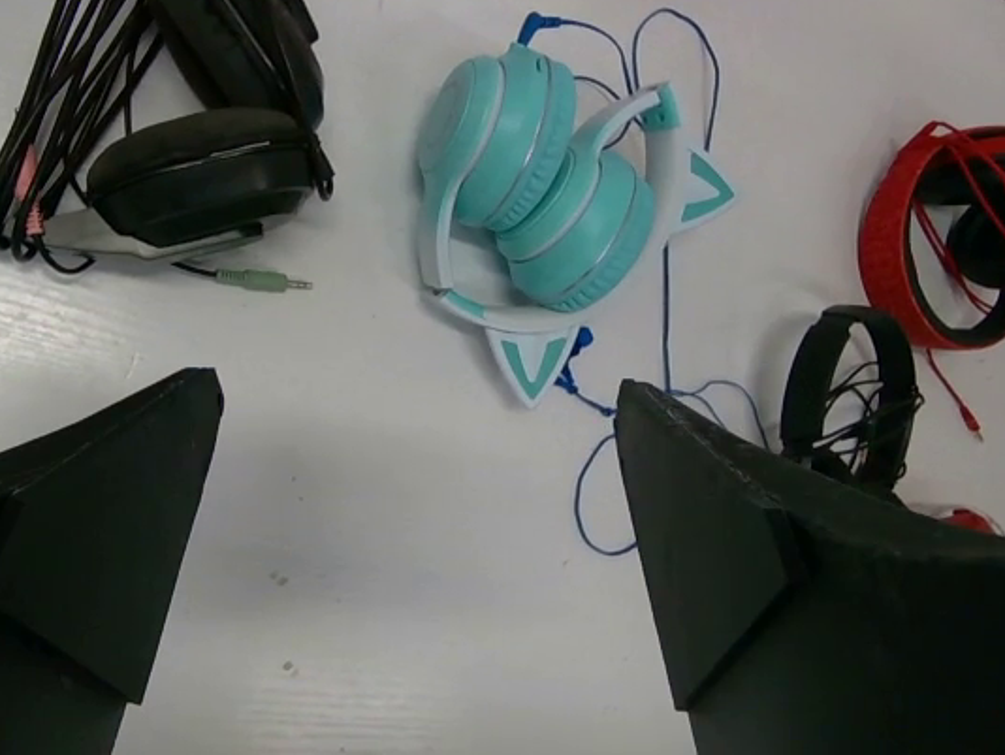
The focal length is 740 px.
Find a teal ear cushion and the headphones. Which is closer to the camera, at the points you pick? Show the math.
Teal ear cushion: at (558, 125), depth ≈ 33.9 cm
Headphones: at (192, 185), depth ≈ 26.7 cm
Compare the depths: 26.7 < 33.9
Closer to the camera: headphones
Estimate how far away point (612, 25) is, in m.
0.465
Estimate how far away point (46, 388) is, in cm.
30.0
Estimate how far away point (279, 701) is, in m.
0.335
